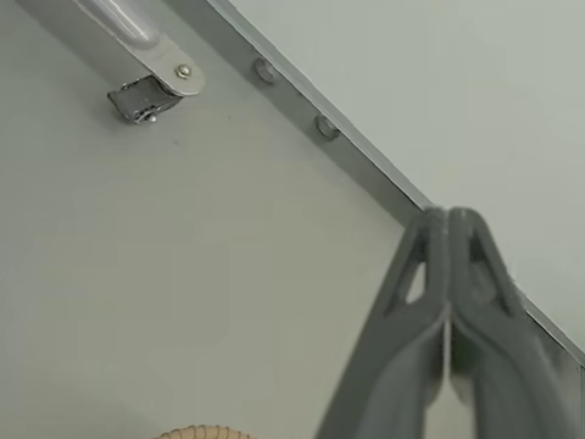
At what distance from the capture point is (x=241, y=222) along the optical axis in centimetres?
66.3

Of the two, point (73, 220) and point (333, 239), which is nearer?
point (73, 220)

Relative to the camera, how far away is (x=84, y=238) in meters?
0.556

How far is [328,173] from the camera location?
2.542ft

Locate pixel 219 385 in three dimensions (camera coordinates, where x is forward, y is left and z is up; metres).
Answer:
(0.575, 0.062, -0.151)

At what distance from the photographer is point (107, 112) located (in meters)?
0.615

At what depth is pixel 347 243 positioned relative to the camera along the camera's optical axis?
0.749 meters

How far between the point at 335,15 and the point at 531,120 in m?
0.239

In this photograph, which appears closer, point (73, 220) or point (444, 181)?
point (73, 220)

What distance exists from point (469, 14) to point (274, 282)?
1.128 feet

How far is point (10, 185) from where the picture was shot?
0.537m

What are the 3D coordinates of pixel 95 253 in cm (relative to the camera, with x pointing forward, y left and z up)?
(55.6, 16.2, -2.7)

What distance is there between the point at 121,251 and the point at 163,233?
0.148 ft

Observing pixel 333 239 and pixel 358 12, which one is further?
pixel 333 239

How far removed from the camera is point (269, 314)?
0.638 meters

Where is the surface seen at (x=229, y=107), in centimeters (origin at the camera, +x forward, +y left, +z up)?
(71.6, 6.8, 13.0)

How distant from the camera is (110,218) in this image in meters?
0.577

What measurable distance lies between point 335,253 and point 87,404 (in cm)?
32.1

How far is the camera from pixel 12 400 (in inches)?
18.86

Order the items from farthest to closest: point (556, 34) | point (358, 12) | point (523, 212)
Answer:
point (523, 212), point (358, 12), point (556, 34)

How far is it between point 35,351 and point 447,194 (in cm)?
46.7

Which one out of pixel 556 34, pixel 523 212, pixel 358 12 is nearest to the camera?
pixel 556 34

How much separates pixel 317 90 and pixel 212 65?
0.419ft
